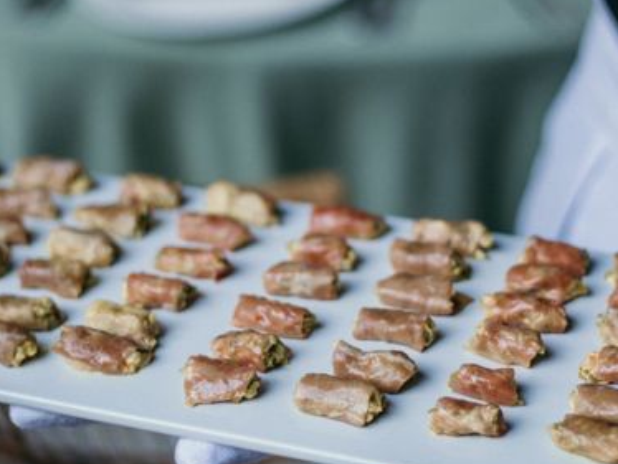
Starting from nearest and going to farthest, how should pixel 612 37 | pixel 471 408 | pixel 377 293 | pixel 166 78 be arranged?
pixel 471 408 → pixel 377 293 → pixel 612 37 → pixel 166 78

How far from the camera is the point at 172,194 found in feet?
3.46

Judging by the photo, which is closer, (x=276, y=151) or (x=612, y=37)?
(x=612, y=37)

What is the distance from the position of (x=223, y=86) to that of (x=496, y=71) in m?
0.42

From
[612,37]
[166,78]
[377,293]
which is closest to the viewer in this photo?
[377,293]

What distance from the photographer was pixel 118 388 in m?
0.83

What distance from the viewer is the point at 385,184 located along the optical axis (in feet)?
6.11

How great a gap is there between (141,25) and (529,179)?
67cm

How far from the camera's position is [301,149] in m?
1.86

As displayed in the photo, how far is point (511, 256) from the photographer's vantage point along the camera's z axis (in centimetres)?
97

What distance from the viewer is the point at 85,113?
1872 mm

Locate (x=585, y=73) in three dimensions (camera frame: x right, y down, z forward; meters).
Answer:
(0.29, -0.17, 1.22)

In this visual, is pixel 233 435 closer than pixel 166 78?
Yes

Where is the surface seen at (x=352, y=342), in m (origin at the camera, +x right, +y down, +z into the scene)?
(0.03, 0.08, 0.88)

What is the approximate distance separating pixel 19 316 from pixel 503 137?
1108 millimetres

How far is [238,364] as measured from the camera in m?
0.83

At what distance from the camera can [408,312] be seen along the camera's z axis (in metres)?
0.88

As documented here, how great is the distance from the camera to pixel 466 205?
6.16 feet

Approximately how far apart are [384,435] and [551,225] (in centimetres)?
56

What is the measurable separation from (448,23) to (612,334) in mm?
1017

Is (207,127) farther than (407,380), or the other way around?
(207,127)

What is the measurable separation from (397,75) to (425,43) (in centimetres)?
6

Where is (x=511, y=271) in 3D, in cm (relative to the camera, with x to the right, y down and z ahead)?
(16, 3, 93)
